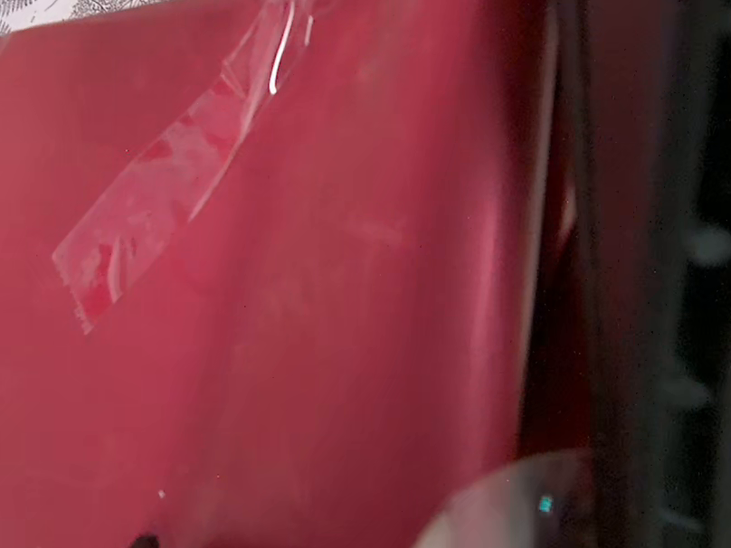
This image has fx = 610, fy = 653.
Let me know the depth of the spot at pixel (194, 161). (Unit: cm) Its depth is about 10.8 cm.
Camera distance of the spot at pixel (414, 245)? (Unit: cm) Depth: 7.7 cm.
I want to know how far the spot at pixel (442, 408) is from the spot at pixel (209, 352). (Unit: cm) My estimate is 4.4 cm.
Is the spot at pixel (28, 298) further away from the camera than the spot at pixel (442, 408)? yep
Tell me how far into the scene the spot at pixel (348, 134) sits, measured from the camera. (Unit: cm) 8.5 cm or so.
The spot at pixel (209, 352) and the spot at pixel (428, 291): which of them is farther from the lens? I'd go with the spot at pixel (209, 352).
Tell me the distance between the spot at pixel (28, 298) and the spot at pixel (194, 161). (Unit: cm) Close to 5.1 cm.
